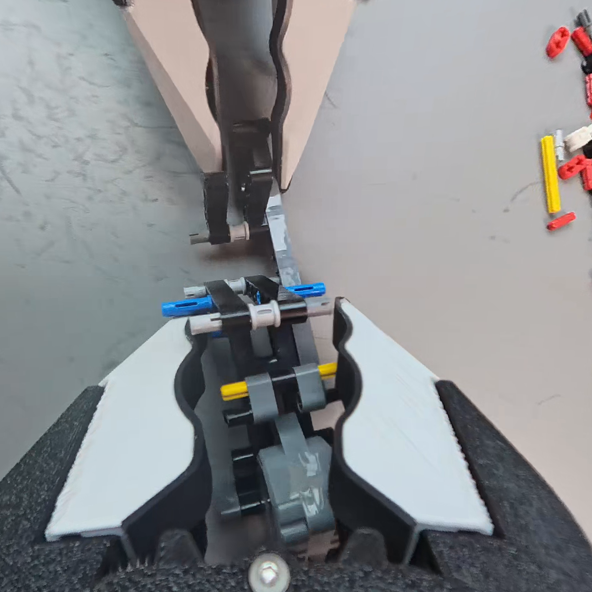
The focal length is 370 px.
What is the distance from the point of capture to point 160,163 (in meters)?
0.160

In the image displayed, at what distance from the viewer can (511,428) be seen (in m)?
0.181

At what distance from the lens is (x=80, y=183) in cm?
15.0

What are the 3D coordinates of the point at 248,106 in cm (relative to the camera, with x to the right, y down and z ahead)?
(-2.2, -8.3, 17.5)

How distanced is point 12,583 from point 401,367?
90 millimetres

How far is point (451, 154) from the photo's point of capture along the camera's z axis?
19.8 cm

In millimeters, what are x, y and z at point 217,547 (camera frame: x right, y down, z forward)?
(-33, 104, 138)

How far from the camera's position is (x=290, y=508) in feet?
0.315

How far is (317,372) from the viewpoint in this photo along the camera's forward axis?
0.377 feet

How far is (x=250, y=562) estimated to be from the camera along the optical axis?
0.166 ft

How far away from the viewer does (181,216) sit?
15.9cm

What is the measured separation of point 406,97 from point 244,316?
15.2 cm

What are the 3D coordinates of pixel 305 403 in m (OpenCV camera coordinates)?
(0.003, 0.035, 0.113)

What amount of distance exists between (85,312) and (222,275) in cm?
5.7

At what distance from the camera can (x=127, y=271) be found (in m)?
0.149
